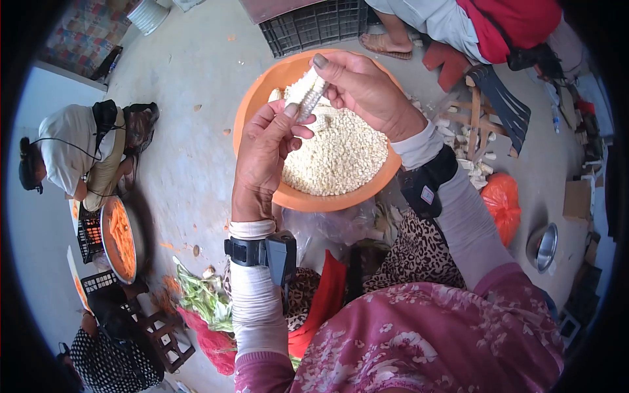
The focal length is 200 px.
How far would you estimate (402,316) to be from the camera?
213 mm

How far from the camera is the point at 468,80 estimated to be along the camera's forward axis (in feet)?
1.15

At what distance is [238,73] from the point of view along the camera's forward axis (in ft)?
2.50

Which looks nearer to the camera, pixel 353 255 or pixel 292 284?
pixel 292 284

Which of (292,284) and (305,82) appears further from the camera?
(292,284)

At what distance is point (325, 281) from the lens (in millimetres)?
412

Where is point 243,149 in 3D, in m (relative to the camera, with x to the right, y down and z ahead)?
(-0.084, -0.048, 0.220)

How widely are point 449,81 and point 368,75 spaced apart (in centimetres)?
72.4

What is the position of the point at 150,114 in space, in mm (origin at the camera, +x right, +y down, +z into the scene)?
(-973, -452, 821)

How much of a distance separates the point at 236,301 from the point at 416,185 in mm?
273

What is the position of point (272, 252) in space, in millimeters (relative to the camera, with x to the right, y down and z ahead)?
(-50, 71, 226)

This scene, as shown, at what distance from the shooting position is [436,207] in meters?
0.21

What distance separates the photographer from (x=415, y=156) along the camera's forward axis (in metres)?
0.21

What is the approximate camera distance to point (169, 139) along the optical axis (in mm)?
812

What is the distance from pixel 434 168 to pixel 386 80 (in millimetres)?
114

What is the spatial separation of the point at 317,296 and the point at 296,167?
38.4 centimetres

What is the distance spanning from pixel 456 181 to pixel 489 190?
0.66m

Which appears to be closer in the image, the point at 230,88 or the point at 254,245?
the point at 254,245

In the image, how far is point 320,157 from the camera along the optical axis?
1.944 ft

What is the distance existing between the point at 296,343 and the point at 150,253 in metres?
1.04

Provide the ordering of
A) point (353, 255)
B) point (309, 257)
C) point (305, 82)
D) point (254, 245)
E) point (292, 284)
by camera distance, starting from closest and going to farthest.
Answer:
1. point (305, 82)
2. point (254, 245)
3. point (292, 284)
4. point (353, 255)
5. point (309, 257)

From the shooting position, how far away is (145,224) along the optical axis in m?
0.82

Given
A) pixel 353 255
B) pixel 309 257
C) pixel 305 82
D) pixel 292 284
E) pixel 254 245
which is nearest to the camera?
pixel 305 82
